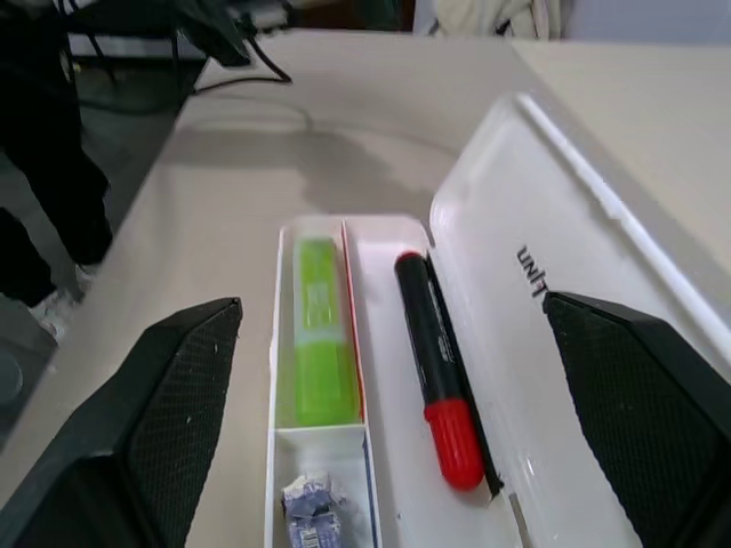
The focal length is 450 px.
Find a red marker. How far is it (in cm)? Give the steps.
Pixel: (448, 417)
Edges: (419, 376), (455, 366)
Apparent size = sqrt((455 - 419)^2 + (376 - 366)^2) = 37 px
True size: about 1.6 cm
Depth = focal length * true size / apparent size = 450 * 1.6 / 37 = 19.5 cm
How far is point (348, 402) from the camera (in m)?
0.185
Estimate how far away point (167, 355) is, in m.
0.068
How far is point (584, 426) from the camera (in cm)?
8.7
